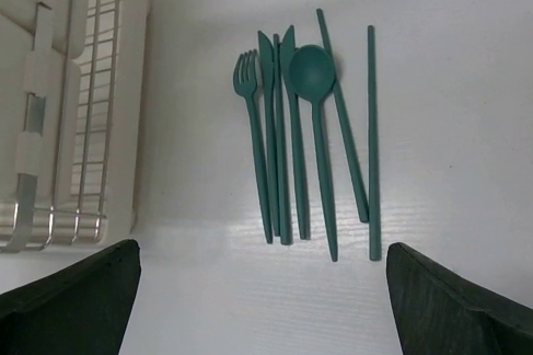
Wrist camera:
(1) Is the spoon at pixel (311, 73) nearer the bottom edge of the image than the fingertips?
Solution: No.
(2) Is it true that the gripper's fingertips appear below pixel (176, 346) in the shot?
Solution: No.
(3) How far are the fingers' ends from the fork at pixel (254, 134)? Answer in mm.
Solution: About 243 mm.
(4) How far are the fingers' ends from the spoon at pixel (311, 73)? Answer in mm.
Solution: About 242 mm.
